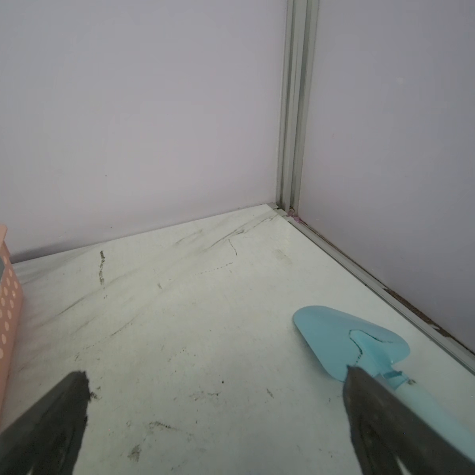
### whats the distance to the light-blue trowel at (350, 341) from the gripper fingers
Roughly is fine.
6 inches.

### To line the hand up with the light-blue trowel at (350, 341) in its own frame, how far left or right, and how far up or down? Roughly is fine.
4 inches to the right and 3 inches down.

